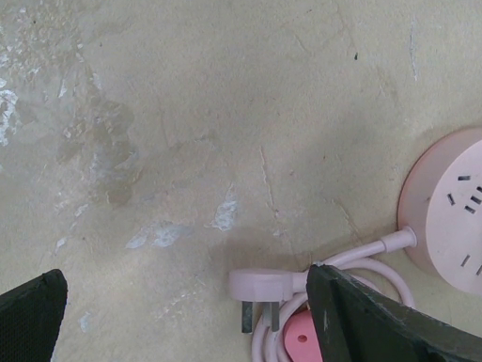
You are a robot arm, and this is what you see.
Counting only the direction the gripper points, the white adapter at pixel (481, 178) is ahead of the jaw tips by 0.08 meters.
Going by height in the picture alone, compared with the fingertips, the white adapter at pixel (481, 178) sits higher.
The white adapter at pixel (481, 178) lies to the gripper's right.
